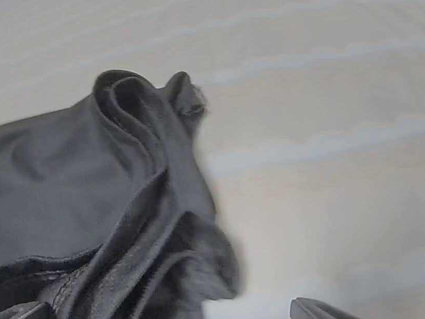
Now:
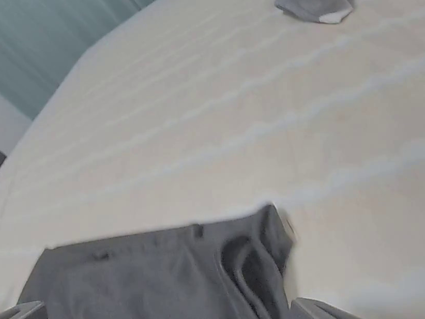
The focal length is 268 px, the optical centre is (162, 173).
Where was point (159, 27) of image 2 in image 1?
out of view
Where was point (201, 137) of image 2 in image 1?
[121, 37]
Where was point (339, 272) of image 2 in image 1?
[250, 133]
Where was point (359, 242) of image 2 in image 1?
[269, 110]
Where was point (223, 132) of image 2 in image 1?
[144, 33]
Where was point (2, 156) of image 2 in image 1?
out of view
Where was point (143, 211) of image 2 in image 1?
[50, 99]
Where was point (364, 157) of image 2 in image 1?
[277, 52]
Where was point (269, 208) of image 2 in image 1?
[182, 76]
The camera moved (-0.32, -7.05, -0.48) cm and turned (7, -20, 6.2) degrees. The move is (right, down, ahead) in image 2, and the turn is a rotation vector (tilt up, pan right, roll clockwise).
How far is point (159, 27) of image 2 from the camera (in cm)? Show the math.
Match in image 1: out of view, so can't triangulate
Depth ≈ 71.0 cm
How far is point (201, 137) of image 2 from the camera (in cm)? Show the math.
Match in image 1: (121, 37)
Lens distortion: too large to triangulate
Depth ≈ 28.2 cm
